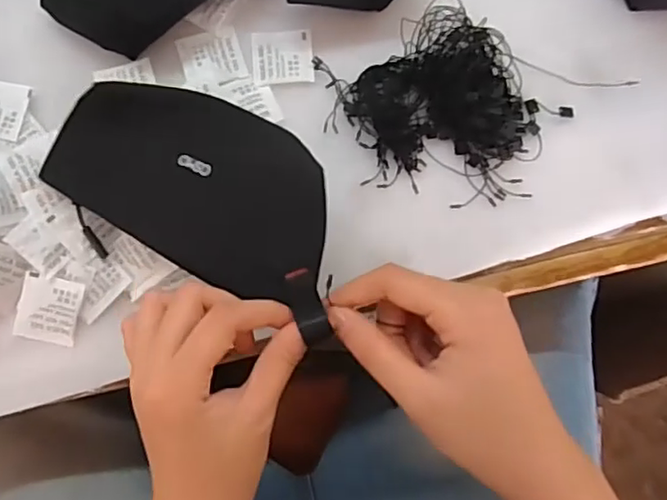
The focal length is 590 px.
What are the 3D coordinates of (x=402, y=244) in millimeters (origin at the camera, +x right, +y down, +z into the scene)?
(44, -6, 400)

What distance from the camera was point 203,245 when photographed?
1.167ft

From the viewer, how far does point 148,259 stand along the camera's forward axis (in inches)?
14.90

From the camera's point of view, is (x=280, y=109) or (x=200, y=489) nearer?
(x=200, y=489)

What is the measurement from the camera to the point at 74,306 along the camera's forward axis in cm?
37.3

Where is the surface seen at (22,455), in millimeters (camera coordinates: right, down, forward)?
(-234, 151, 451)

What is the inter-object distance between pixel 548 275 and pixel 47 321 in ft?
1.079

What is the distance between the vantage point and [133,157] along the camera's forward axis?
35.6cm

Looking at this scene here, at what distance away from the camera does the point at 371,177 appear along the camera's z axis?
401mm

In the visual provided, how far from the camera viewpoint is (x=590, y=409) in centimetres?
50.2

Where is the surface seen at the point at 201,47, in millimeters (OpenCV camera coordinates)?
(-93, -143, 395)

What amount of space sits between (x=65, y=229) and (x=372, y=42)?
0.243 meters

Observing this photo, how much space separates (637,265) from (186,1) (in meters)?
0.356

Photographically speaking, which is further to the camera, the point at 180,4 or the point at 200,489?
the point at 180,4

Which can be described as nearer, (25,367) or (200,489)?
(200,489)

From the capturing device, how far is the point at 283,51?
1.314ft

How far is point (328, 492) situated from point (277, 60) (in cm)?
31.6

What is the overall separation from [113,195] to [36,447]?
21.9 cm

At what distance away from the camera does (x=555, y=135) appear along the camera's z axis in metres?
0.412

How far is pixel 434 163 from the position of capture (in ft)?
1.323

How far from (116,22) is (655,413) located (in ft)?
3.597
